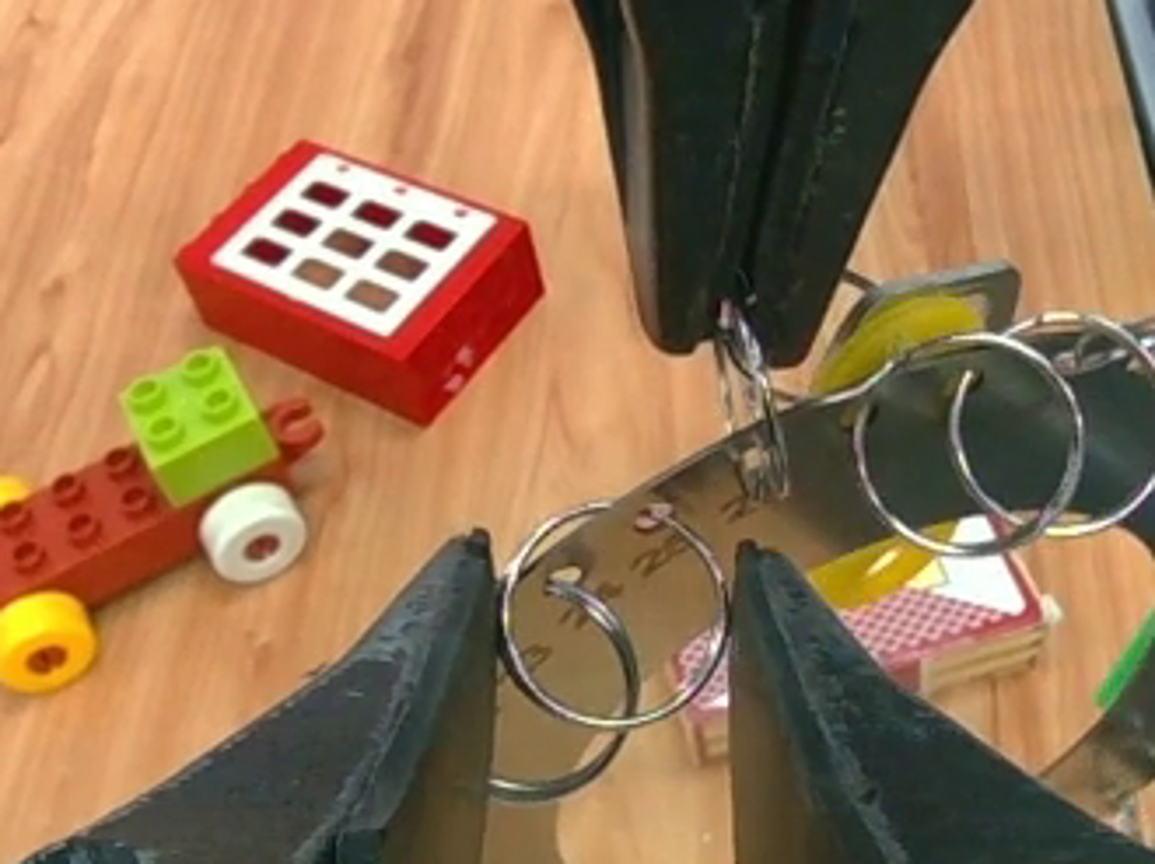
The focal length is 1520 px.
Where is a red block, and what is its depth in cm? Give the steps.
Location: (369, 278)
Opposite edges: (224, 210), (505, 338)
Apparent size = sqrt((505 - 224)^2 + (338 - 210)^2) = 309 px
Real size ≈ 10.2 cm
Distance = focal length * real size / apparent size = 1520 * 10.2 / 309 = 50.2 cm
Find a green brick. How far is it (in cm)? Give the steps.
Location: (194, 421)
Opposite edges: (165, 372), (228, 485)
Apparent size = sqrt((228 - 165)^2 + (485 - 372)^2) = 129 px
Real size ≈ 3.7 cm
Distance = focal length * real size / apparent size = 1520 * 3.7 / 129 = 43.6 cm
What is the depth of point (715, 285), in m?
0.134
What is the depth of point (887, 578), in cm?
15.4
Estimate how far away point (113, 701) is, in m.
0.412
